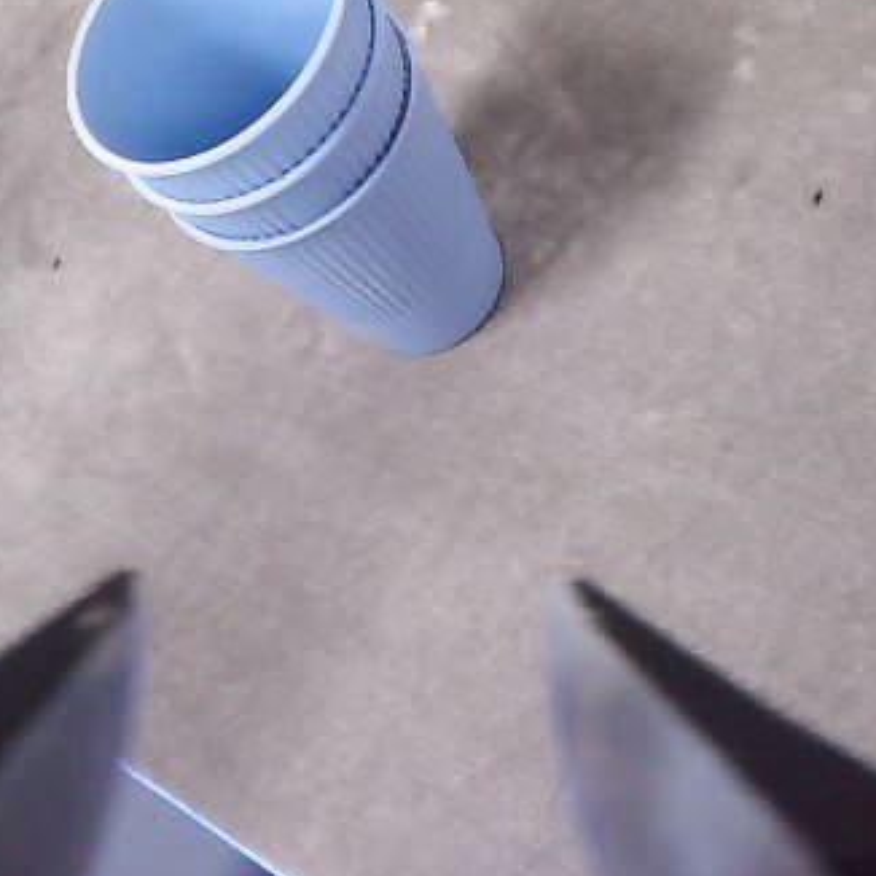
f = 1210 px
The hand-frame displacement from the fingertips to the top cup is 3 centimetres left, 3 centimetres up and 24 centimetres forward.
